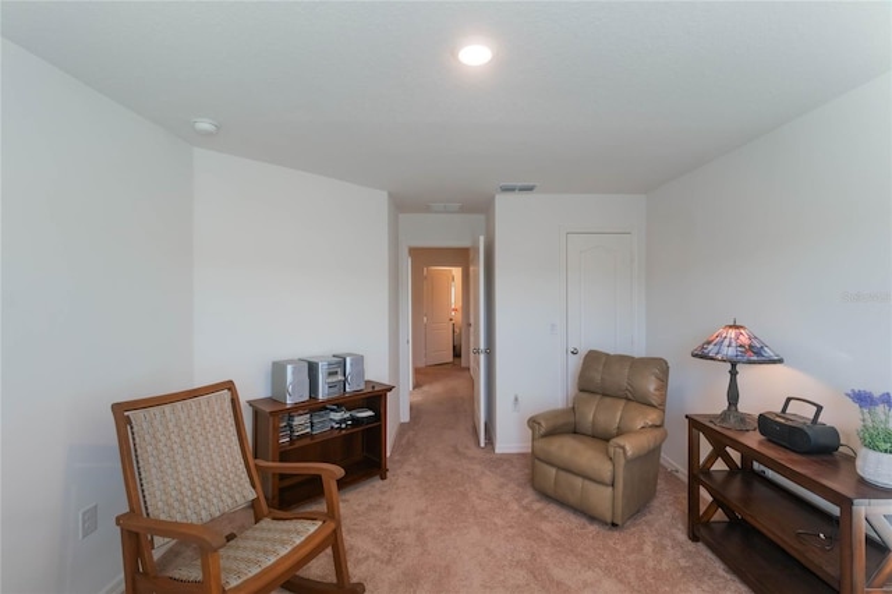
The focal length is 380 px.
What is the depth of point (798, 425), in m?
1.699
